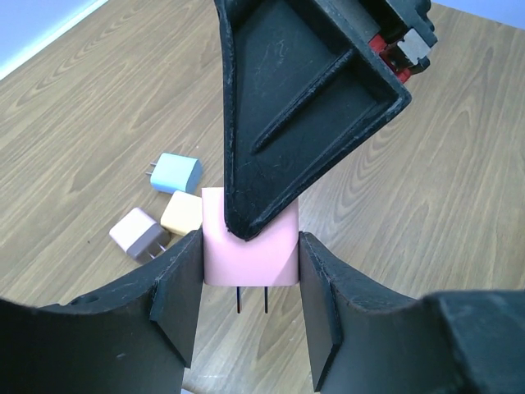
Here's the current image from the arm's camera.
<question>If we only count the gripper's forward direction, how far is the mauve plug @ x=138, y=234 from the fingertips in centimetres?</question>
<answer>About 9.3 cm along the axis.</answer>
<question>If we only count the gripper's forward direction, how far is the orange plug @ x=182, y=213 from the fingertips in centimetres?</question>
<answer>About 11.4 cm along the axis.</answer>
<question>If we only count the gripper's forward direction, how far is the blue plug @ x=176, y=172 from the fingertips in centimetres?</question>
<answer>About 16.2 cm along the axis.</answer>
<question>left or right of the gripper, the orange plug @ x=182, y=213?</question>
<answer>Going by the photo, left.</answer>
<question>I need to center on the blue plug @ x=176, y=172. Shift left or right?</question>
<answer>I'd say left.</answer>
<question>How far is the pink plug @ x=250, y=247 from the end of the gripper fingers in centimetres?</question>
<answer>approx 1.6 cm</answer>
<question>I'm aiming for the mauve plug @ x=138, y=234: left or right from here?</question>
<answer>Pretty sure it's left.</answer>
